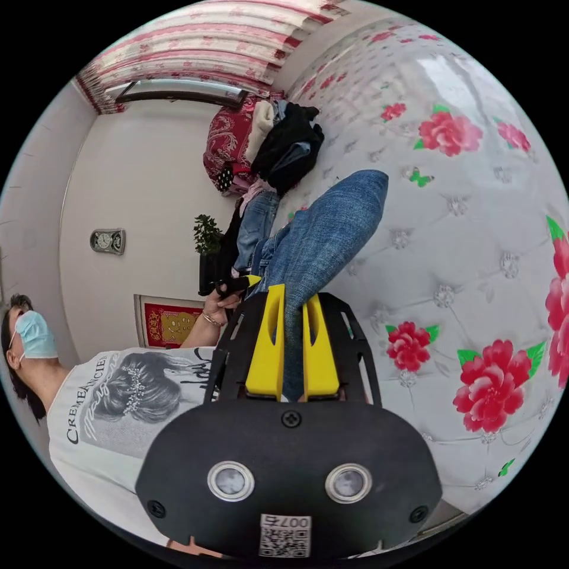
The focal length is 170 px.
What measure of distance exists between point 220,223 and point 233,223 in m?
0.989

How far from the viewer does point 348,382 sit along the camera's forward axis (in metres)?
0.059

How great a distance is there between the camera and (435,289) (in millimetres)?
199

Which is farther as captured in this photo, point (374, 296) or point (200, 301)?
point (200, 301)

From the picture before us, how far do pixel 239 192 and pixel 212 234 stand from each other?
51.8cm

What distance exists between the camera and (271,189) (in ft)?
2.699

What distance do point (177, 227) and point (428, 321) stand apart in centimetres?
220.7

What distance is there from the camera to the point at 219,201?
1.723 m

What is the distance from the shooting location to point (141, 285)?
1.638m

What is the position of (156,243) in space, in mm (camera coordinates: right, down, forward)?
(-1519, -568, 1575)

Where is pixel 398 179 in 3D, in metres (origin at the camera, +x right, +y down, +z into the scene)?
(0.233, -0.232, 0.251)

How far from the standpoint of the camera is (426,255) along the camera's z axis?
0.699 ft

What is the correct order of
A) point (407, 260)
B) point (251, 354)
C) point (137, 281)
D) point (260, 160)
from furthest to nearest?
point (137, 281), point (260, 160), point (407, 260), point (251, 354)

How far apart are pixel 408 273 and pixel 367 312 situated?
111 mm

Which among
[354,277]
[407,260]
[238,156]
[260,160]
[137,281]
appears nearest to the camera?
[407,260]

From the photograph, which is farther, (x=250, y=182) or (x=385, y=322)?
(x=250, y=182)

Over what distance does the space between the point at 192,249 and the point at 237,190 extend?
0.879 metres

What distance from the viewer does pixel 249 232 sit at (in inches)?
34.51

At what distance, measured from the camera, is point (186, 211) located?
1.610m

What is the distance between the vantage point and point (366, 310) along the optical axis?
1.023 ft

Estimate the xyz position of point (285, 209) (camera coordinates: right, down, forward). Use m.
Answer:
(0.002, -0.367, 0.697)

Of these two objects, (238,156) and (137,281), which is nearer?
(238,156)

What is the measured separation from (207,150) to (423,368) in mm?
2112
